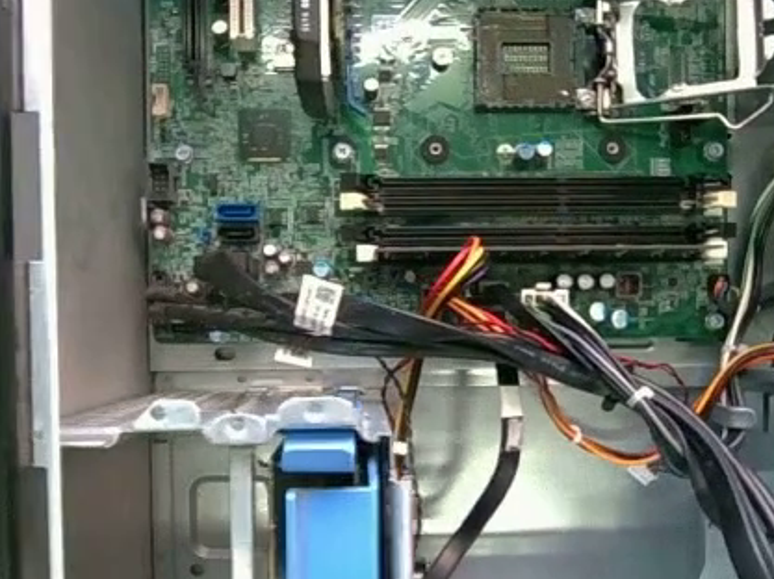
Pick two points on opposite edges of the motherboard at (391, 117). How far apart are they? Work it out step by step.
True size ≈ 23.0 cm
Opposite edges: (149, 117), (711, 117)
Apparent size = 711 - 149 = 562 px
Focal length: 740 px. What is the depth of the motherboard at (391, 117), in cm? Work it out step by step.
Depth = focal length · true size / apparent size = 740 · 23.0 / 562 = 30.3 cm
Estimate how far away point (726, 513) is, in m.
0.225
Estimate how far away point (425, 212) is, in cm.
29.8
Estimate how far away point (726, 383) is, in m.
0.291
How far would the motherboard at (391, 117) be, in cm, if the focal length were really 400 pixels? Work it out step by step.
Depth = focal length · true size / apparent size = 400 · 23.0 / 562 = 16.4 cm
